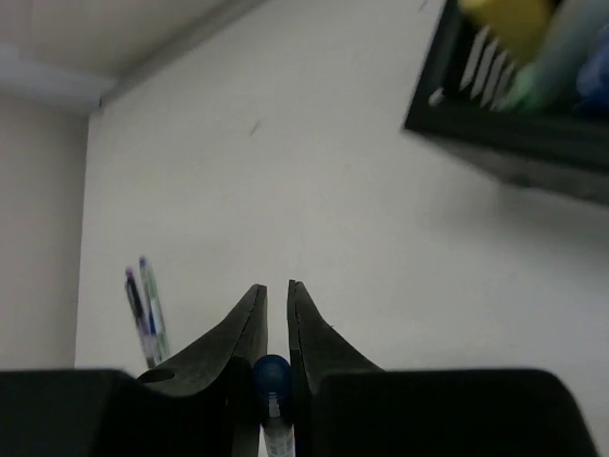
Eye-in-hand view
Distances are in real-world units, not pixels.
Euclidean the point at 372,287–the point at 70,332:
27.1 inches
distance from the point at 418,320 to the point at 32,308:
28.6 inches
farther object (the point at 70,332 | the point at 541,211):
the point at 70,332
closer to camera (the point at 554,335 vs the point at 418,320):
the point at 554,335
the point at 32,308 observed depth:
29.7 inches
depth reading for the point at 364,310:
13.7 inches
